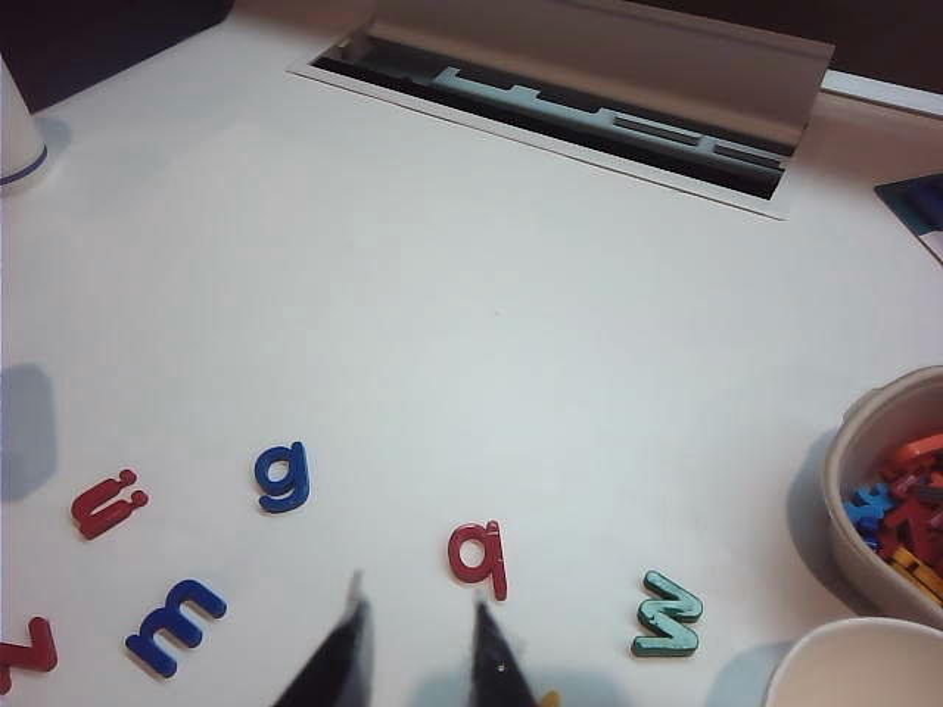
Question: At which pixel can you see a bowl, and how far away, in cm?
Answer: (878, 429), 27.5cm

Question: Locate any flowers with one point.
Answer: not visible

